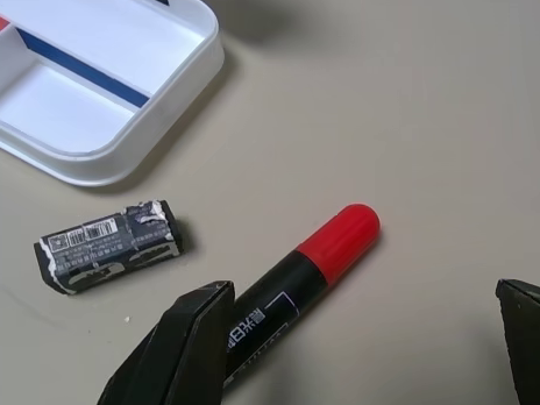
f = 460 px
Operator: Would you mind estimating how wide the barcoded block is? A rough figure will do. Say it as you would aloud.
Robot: two centimetres
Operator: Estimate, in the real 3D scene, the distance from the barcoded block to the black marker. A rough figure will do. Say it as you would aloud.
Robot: six centimetres
